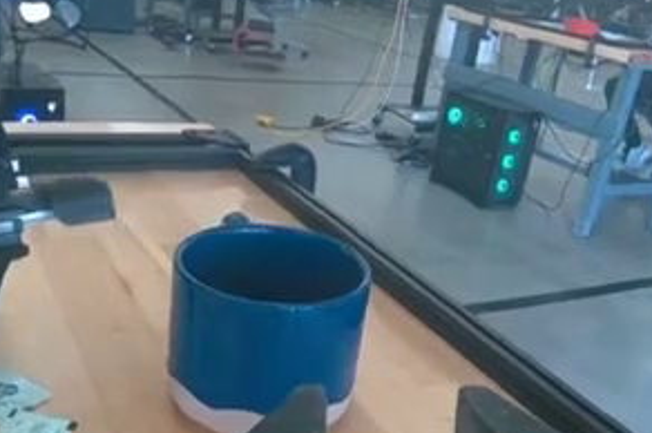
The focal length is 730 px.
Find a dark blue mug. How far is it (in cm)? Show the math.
Position in the image: (269, 326)
Edge pixels: (169, 322), (363, 332)
Size in pixels = √((363 − 169)² + (332 − 322)²) = 194 px
True size ≈ 9.7 cm
Depth = focal length × true size ÷ size in pixels = 730 × 9.7 ÷ 194 = 36.5 cm
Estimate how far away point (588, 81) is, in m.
3.453
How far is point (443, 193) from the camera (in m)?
3.472
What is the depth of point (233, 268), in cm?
40.5
